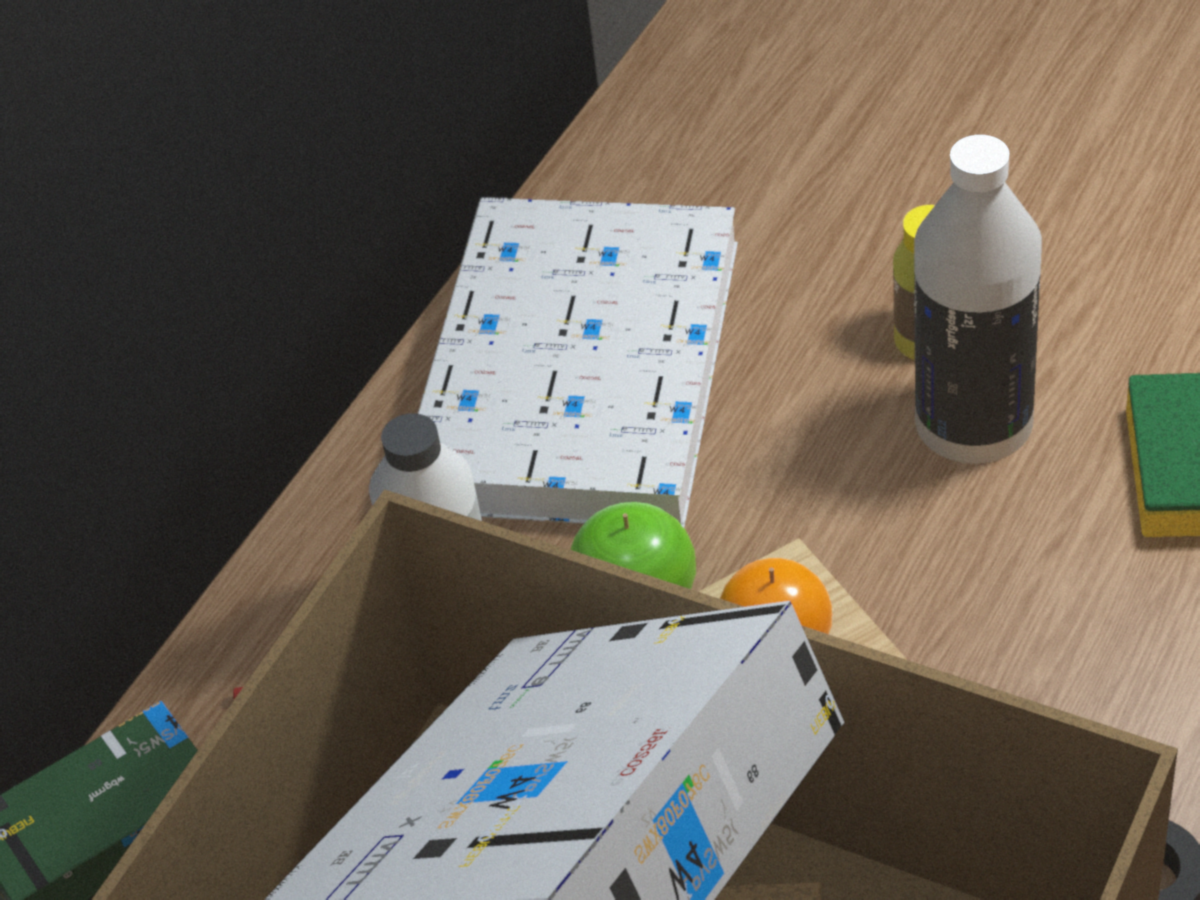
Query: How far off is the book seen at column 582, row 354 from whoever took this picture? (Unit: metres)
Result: approximately 1.46 m
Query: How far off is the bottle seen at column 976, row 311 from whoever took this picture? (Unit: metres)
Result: approximately 1.32 m
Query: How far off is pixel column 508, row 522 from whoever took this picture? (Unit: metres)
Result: approximately 1.41 m
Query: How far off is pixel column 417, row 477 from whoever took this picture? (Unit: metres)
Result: approximately 1.29 m
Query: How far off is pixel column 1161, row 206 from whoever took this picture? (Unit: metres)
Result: approximately 1.54 m
